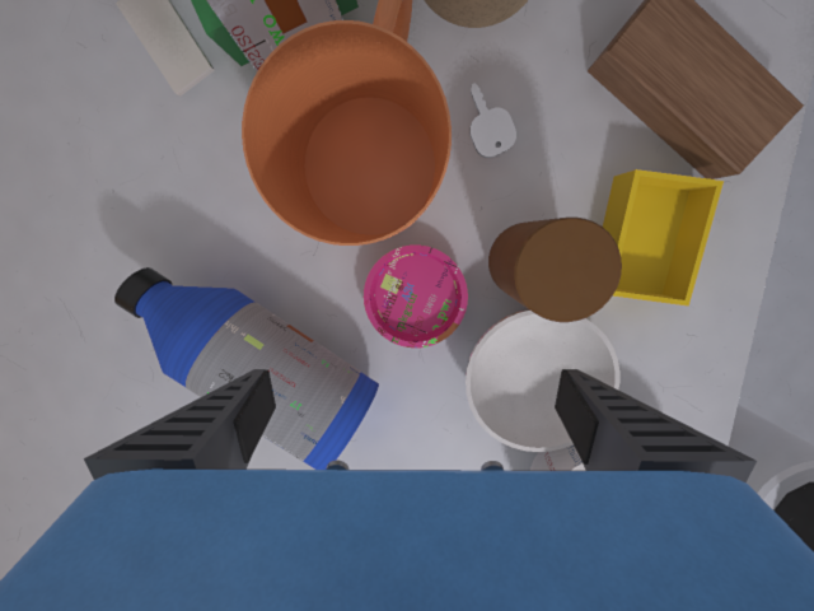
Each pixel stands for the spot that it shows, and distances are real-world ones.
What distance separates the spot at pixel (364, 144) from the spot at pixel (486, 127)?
about 79 mm
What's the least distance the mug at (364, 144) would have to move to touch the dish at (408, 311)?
about 10 mm
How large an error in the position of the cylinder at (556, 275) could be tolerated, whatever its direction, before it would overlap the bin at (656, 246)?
about 20 mm
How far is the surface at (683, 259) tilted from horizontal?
about 90°
